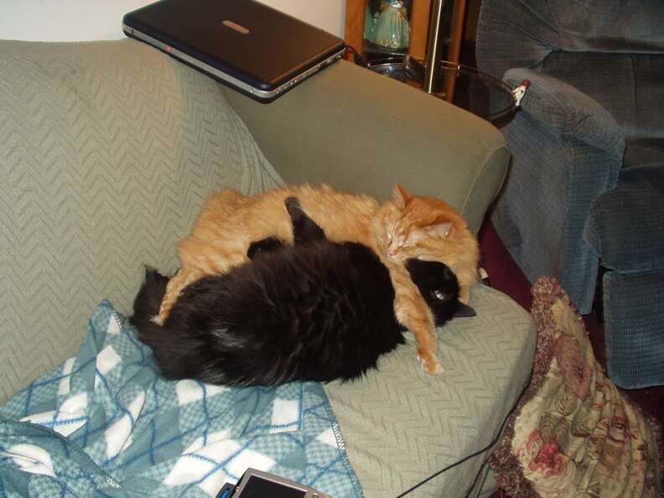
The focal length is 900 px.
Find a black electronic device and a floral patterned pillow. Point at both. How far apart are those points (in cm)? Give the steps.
Black electronic device: pixel (267, 487), depth ≈ 106.2 cm
Floral patterned pillow: pixel (573, 420), depth ≈ 144.4 cm
Offset in the image plane ≈ 46.3 cm
Depth offset = 144.4 - 106.2 = 38.2 cm
Straight-line distance = √(offset in the image plane² + depth offset²) = √(46.3² + 38.2²) = 60.0 cm
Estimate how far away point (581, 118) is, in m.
1.54
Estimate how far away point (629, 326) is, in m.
1.58
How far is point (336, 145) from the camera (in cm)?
137.2
